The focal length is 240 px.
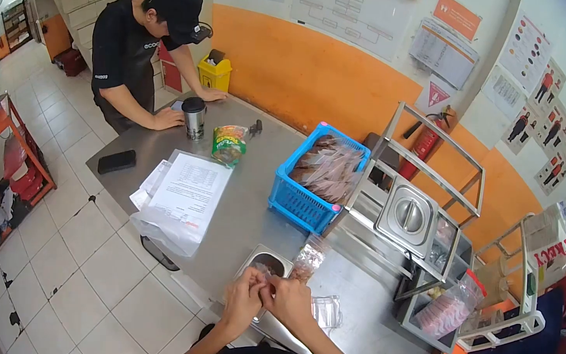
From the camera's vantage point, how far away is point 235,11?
1.70 metres

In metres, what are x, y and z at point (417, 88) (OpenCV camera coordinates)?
(0.938, -0.605, 1.376)

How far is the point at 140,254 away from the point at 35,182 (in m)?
1.09

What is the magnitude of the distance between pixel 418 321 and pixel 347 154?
0.60m

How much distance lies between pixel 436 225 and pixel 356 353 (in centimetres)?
55.5

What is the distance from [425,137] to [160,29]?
5.424 feet

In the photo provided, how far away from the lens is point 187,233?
0.63m

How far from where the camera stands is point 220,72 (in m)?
2.03

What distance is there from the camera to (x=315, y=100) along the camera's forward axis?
72.50 inches

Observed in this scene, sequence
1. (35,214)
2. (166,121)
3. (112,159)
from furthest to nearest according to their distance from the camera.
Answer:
(35,214) > (166,121) > (112,159)

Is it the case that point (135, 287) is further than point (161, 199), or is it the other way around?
point (135, 287)

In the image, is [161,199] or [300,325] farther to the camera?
[161,199]

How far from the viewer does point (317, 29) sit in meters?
1.50

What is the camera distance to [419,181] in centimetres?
163.3

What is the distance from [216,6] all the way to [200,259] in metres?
2.18

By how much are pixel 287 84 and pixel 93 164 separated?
1.59 metres

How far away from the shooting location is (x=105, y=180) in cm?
69.6

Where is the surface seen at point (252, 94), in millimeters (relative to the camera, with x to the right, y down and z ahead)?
(-287, -805, 2228)

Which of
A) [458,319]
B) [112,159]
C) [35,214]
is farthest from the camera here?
[35,214]

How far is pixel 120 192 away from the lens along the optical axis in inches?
26.61

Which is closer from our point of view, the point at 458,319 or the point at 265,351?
the point at 458,319

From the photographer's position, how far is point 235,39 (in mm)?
1890

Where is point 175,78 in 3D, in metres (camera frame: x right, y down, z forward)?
(-1.035, -0.994, 2.052)
